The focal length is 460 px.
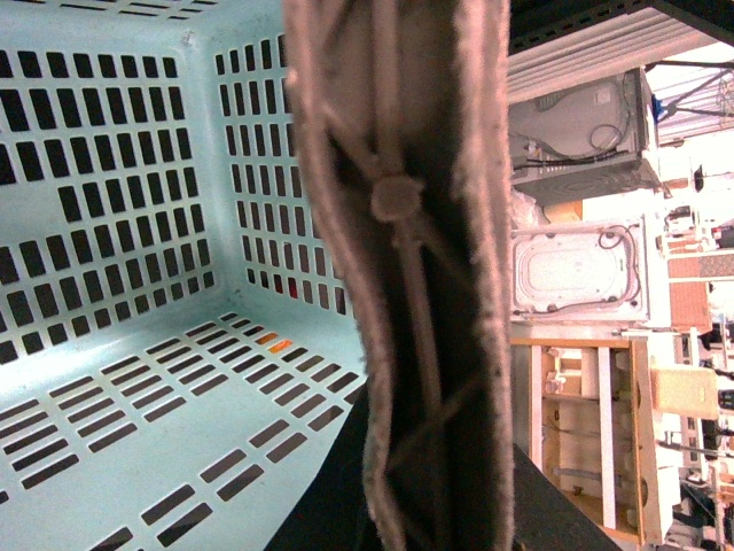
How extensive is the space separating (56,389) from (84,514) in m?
0.105

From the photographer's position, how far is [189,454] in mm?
235

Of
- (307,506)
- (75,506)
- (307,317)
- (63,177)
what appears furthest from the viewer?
(307,317)

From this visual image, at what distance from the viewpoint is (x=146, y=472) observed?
8.84 inches

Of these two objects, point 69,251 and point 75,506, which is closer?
point 75,506

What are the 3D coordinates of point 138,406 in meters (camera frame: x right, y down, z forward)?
(-0.133, 0.073, 0.265)

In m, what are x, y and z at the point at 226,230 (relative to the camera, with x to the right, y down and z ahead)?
(-0.105, -0.039, 0.344)

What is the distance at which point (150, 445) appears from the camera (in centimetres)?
23.9

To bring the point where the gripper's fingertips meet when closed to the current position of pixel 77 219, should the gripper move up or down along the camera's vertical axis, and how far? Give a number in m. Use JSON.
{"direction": "up", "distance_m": 0.059}

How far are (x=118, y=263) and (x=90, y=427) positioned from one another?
0.346 feet

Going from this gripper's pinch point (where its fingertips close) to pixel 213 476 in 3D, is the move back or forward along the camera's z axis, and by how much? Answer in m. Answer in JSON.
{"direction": "forward", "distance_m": 0.122}

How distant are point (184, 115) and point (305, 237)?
0.373ft

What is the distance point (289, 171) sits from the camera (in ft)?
1.014

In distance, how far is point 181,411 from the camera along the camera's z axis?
26.2 centimetres

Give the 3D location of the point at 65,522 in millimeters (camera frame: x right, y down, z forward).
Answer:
(-133, 107, 201)

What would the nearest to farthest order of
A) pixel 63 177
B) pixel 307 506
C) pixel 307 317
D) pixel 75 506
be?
pixel 307 506, pixel 75 506, pixel 63 177, pixel 307 317

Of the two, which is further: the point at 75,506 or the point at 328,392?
the point at 328,392

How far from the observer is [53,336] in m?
0.282

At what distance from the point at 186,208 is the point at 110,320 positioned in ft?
0.299

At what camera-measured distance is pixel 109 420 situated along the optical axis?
0.254 metres

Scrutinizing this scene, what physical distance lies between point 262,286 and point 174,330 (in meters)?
0.070

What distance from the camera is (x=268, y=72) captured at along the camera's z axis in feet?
0.951

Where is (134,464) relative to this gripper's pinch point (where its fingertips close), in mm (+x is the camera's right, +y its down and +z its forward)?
(-126, 71, 127)

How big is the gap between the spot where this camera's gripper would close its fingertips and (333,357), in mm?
201

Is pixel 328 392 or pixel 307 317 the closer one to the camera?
pixel 328 392

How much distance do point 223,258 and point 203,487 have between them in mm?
177

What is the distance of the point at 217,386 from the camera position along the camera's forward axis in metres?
0.281
